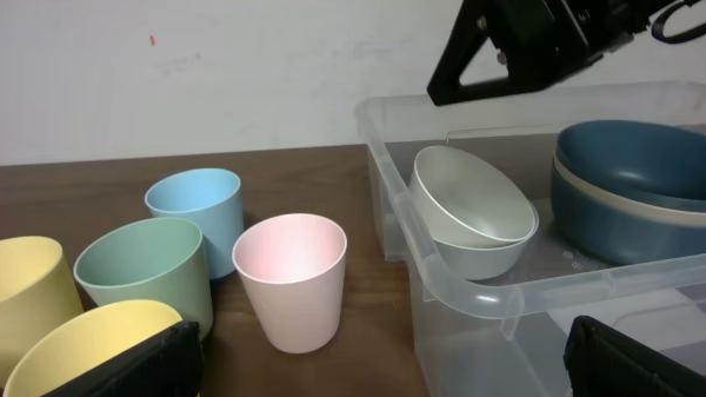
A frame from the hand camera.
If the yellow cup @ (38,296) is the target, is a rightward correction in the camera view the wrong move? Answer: yes
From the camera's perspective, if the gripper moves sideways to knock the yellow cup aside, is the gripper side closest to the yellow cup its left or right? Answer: left
